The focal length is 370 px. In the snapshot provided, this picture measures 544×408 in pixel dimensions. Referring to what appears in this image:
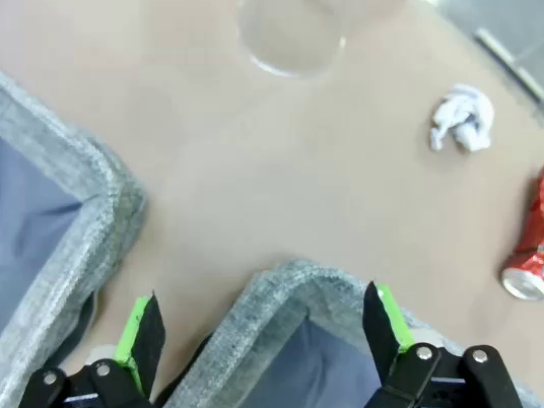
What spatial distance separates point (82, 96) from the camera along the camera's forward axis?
0.789 ft

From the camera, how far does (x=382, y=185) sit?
10.85 inches

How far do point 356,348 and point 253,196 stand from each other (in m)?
0.131

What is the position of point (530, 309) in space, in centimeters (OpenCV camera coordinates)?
(25.6, 10.2, 29.4)

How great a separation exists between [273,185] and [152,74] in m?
0.121

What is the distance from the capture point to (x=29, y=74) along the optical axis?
0.234m

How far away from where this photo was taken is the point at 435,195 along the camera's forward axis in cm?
28.4

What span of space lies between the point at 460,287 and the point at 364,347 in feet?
0.335

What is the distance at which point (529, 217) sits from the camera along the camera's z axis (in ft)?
0.956

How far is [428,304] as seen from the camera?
0.891 ft

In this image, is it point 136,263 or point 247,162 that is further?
point 247,162

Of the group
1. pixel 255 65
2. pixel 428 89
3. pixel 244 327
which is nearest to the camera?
pixel 244 327

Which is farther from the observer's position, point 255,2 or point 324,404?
point 255,2

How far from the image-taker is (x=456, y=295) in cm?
27.7

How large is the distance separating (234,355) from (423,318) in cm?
16.9

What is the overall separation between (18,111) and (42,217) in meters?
0.082

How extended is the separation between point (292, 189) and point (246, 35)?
12.7 centimetres

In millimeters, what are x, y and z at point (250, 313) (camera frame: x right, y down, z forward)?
(-11, 58, 193)

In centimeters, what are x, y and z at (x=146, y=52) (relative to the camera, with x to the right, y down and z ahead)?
(-9.3, -11.5, 25.4)

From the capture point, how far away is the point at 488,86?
0.313m

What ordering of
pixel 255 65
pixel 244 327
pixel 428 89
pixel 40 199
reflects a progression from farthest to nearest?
1. pixel 428 89
2. pixel 255 65
3. pixel 40 199
4. pixel 244 327

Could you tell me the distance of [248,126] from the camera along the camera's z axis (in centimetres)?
26.1

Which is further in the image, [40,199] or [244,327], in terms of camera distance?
[40,199]
